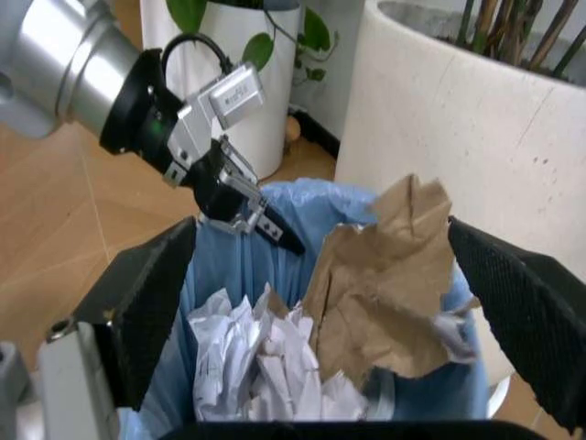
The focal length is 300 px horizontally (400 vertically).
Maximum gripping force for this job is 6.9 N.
### quick q: point (16,161) farther from cam than point (385,100)?
yes

### From the camera's point of view, how much farther is point (63,156) than the bin at (238,265)? Answer in a sentence.
The difference in camera distance, point (63,156) minus the bin at (238,265), is 28.6 inches.

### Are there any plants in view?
Yes, there are.

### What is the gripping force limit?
6.9 N

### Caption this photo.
Robot arm over a lined waste bin

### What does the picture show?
A robot arm and gripper are at a blue-lined bin holding crumpled white and brown paper, with white planters behind it on a tan floor.

### Depth reading at point (228,108)? Answer in a sentence.
The z-distance from the camera to point (228,108) is 9.2 inches.

